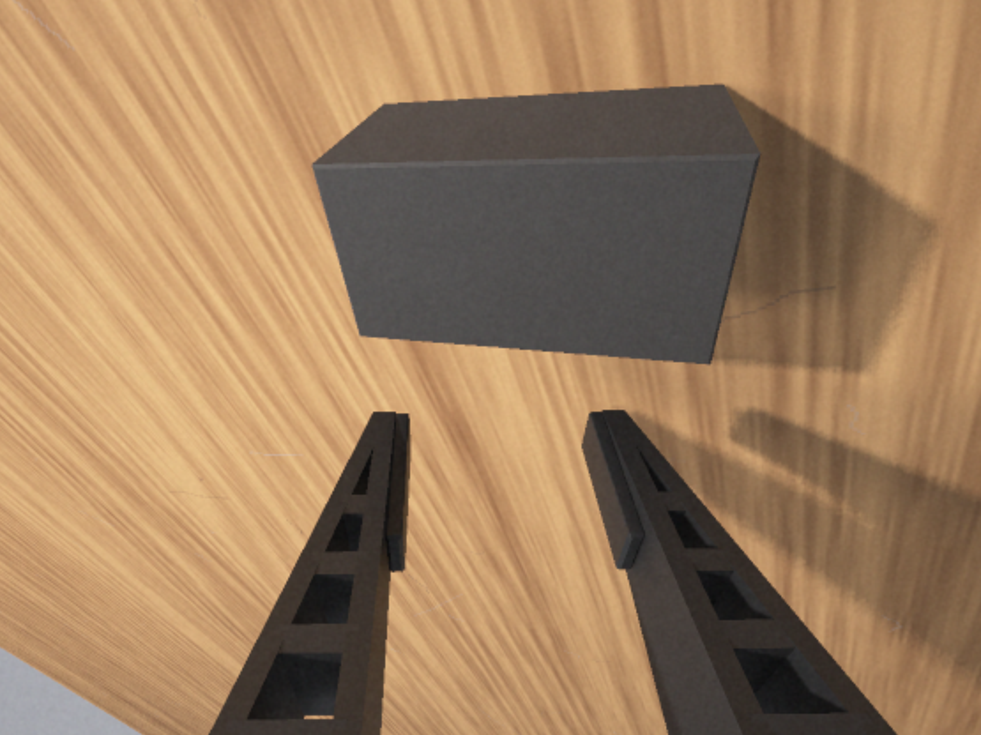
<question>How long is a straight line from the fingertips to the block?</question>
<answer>1.6 in.</answer>
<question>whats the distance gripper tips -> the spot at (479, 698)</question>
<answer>9.6 in.</answer>
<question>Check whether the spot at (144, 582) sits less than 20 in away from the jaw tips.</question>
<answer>Yes.</answer>
